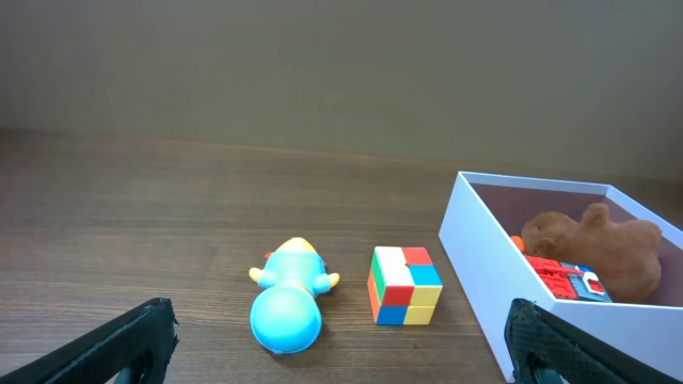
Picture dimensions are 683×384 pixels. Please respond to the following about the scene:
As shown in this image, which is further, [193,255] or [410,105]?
[410,105]

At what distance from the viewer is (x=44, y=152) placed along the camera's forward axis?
0.507 meters

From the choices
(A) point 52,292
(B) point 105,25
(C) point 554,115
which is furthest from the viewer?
(C) point 554,115

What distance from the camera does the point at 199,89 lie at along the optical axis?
56.3 cm

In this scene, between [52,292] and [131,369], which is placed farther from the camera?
[52,292]

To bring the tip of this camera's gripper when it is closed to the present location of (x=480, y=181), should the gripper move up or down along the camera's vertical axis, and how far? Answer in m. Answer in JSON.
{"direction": "up", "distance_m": 0.046}

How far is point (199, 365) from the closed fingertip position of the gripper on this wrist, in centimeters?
21.0

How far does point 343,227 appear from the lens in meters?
0.427

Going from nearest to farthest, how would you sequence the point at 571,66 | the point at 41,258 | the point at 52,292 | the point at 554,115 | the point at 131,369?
1. the point at 131,369
2. the point at 52,292
3. the point at 41,258
4. the point at 571,66
5. the point at 554,115

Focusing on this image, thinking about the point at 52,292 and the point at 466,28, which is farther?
the point at 466,28

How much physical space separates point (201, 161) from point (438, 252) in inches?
14.73

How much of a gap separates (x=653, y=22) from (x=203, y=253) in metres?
0.743

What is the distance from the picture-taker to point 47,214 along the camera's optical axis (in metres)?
0.383

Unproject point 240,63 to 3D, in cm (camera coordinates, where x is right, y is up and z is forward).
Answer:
(-16.1, 20.5, 54.6)

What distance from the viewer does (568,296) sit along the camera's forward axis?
0.263 meters

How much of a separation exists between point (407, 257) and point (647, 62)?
0.594m

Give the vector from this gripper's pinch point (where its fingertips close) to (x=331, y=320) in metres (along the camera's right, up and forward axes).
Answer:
(-0.009, -0.077, 0.206)

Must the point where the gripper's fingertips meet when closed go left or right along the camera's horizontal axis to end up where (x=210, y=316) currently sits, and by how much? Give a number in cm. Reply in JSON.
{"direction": "left", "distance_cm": 11.0}

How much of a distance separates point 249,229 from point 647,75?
2.298ft

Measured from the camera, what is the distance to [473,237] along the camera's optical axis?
0.339m

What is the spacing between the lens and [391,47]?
0.545 metres

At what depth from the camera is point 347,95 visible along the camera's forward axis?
58.1 centimetres

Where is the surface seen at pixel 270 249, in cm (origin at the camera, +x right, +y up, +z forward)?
(-7.8, -6.1, 37.5)

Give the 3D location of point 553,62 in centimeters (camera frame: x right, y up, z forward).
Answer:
(34.9, 21.7, 56.9)

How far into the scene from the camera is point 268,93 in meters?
0.572

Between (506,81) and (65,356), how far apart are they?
25.63 inches

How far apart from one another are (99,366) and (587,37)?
2.340 feet
